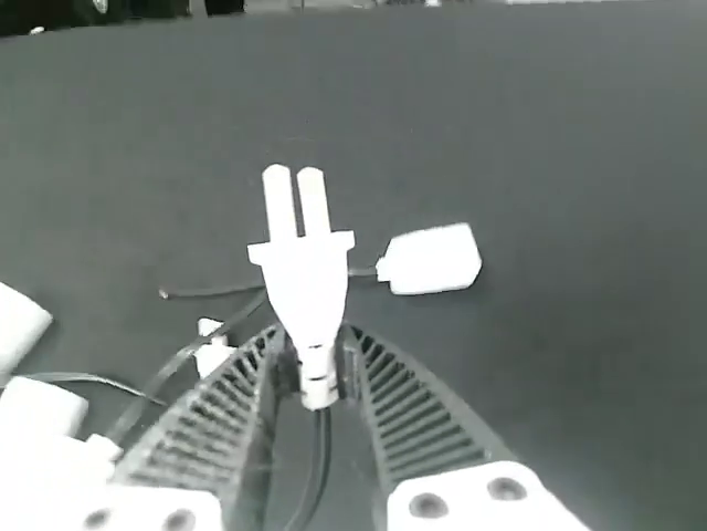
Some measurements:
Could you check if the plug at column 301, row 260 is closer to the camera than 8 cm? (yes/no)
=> no
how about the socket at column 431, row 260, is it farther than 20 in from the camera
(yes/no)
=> no
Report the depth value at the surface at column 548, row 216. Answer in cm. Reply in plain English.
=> From the lens, the surface at column 548, row 216 is about 31.1 cm away.
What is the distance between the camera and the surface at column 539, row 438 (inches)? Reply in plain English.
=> The depth of the surface at column 539, row 438 is 10.1 in.
